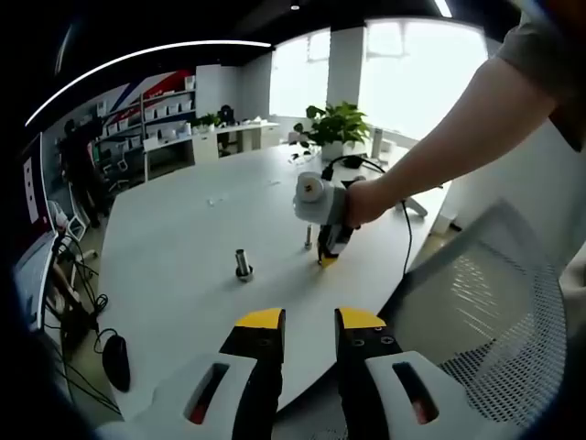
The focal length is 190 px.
Q: When you look at this picture and think about how far things are from the camera, which would you say is nearer, pixel 197,322 or pixel 363,152?
A: Pixel 197,322
Q: Give me the range from the camera to pixel 247,205. Use m.
A: Approximately 0.59 m
Q: I want to know how far pixel 174,346 is from the camera. Use m.
A: Approximately 0.21 m
Q: Please tell me the depth of pixel 291,74 as seen from the camera. Use m.
A: Approximately 3.26 m
Q: Please tell me the depth of pixel 210,75 as seen from the camera. Use m.
A: Approximately 3.88 m
Q: How far does the camera sit from pixel 197,75, in m?
A: Approximately 3.63 m
